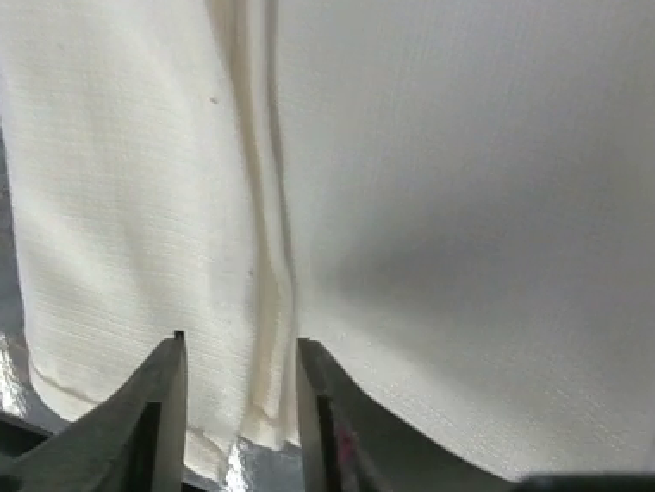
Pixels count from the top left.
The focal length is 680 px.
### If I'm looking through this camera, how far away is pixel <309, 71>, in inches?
~5.6 inches

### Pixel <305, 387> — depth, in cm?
~11.8 centimetres

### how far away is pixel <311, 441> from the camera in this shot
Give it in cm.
~10.7 centimetres

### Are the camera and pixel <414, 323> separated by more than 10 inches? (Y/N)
N

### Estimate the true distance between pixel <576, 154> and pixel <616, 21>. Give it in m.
~0.023 metres

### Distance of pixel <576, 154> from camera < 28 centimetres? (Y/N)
Y

